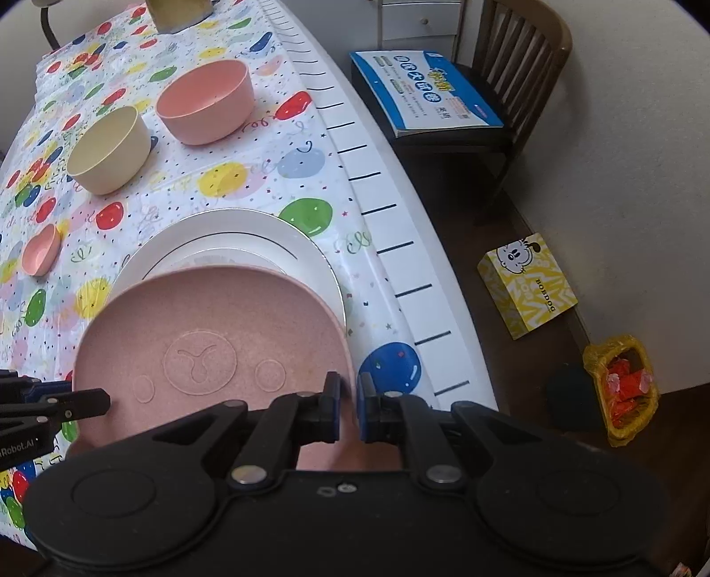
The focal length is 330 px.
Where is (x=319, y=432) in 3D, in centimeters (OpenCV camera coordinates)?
(-0.9, 3.9, 9.3)

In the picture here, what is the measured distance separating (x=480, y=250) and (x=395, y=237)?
0.90 m

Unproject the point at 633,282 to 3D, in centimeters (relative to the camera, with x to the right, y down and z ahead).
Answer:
(74.7, -5.1, 62.7)

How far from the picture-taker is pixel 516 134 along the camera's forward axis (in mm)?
706

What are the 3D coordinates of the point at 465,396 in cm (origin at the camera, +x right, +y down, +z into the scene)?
(8.2, 6.6, 21.5)

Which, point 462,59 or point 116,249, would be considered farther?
point 462,59

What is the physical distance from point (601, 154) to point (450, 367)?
2.545 feet

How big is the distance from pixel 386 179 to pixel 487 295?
0.84 metres

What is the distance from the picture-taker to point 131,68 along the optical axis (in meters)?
0.42

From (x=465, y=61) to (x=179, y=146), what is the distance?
106.0 cm

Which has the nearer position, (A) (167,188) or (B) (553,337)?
(A) (167,188)

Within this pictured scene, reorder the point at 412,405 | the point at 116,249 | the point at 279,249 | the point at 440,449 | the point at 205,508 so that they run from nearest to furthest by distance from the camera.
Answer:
the point at 205,508, the point at 440,449, the point at 412,405, the point at 279,249, the point at 116,249

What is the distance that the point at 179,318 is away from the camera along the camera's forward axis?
181mm

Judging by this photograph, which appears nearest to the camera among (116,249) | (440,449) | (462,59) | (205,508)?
(205,508)

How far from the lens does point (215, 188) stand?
0.950ft

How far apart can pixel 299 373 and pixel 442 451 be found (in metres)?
0.11

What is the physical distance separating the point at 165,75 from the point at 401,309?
1.731 feet

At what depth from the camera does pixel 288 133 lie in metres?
0.30

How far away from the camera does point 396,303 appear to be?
0.780 feet

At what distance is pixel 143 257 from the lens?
0.23 meters

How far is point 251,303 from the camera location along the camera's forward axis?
0.18 m

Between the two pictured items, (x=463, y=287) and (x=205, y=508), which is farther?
(x=463, y=287)

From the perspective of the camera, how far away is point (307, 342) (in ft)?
0.55
